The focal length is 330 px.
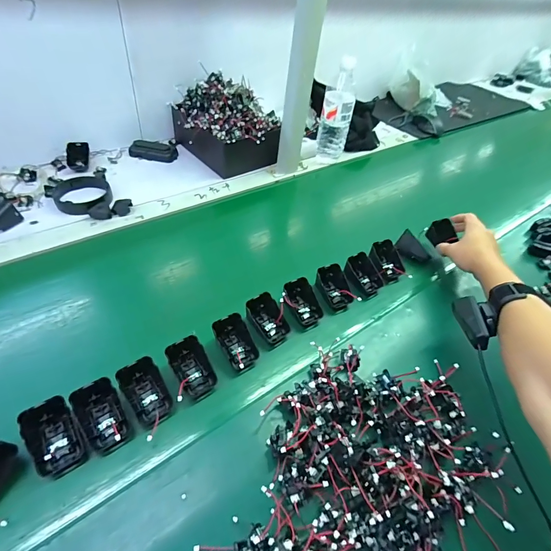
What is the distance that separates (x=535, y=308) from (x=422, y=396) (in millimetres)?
165

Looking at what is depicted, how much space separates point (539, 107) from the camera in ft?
4.857

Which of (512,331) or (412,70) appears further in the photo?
(412,70)

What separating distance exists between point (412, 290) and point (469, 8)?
4.795ft

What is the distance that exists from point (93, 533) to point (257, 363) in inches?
9.39

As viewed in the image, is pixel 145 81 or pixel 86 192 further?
pixel 145 81

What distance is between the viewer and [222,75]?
2.594 feet

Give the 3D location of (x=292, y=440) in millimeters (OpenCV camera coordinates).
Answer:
(19, 177, 359)

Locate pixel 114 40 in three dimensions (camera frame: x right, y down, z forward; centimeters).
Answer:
(-32.3, -47.2, 67.0)

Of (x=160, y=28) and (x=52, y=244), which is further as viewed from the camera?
(x=160, y=28)

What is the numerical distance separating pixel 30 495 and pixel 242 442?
21.2 cm

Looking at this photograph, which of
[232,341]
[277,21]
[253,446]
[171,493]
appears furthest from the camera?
[277,21]

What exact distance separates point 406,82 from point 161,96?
847 mm

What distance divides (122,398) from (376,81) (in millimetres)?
1449

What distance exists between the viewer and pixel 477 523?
1.132ft

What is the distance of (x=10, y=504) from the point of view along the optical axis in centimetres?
32.2

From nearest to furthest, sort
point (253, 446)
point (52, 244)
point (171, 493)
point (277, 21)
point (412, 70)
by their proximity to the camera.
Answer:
point (171, 493) → point (253, 446) → point (52, 244) → point (277, 21) → point (412, 70)

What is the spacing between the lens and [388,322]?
1.684 ft

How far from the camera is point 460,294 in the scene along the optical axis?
592 mm

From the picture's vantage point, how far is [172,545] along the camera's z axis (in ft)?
1.015

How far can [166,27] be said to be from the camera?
696mm

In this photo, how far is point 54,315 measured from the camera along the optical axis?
18.50 inches

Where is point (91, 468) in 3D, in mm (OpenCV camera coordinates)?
(-195, 204, 355)
